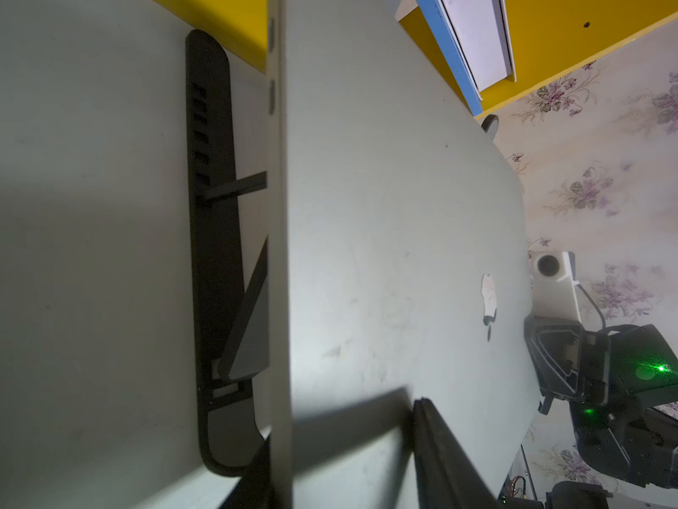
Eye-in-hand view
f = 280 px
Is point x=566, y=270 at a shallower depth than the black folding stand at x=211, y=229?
no
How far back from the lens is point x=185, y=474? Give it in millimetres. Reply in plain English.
From where the picture was taken, point x=185, y=474 is about 142 millimetres away.
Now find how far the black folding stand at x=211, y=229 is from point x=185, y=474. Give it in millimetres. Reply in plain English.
The actual distance between point x=185, y=474 and the black folding stand at x=211, y=229 is close to 117 millimetres.
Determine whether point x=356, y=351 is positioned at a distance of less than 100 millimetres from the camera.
yes
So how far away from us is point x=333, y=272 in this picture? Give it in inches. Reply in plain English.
Seen from the camera, point x=333, y=272 lies at a depth of 2.8 inches.
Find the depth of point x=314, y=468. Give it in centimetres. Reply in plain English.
The camera is separated from point x=314, y=468 by 6.4 centimetres.
